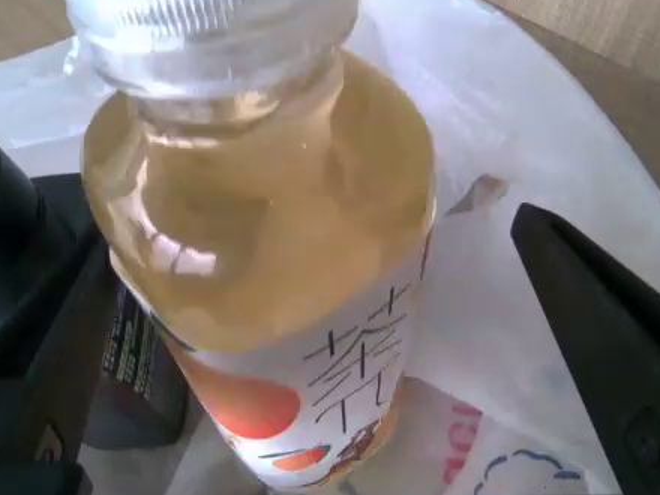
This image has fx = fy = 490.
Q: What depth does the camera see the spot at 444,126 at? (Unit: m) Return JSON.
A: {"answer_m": 0.206}
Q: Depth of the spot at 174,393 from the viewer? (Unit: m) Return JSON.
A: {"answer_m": 0.177}
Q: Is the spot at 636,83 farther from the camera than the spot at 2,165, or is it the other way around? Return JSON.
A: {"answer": "spot at 636,83"}
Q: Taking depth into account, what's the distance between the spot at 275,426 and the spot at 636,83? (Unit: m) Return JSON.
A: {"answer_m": 0.295}
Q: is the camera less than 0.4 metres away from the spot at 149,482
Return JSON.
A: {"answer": true}
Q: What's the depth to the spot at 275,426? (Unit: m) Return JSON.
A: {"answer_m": 0.105}
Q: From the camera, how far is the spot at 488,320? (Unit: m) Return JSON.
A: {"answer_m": 0.178}
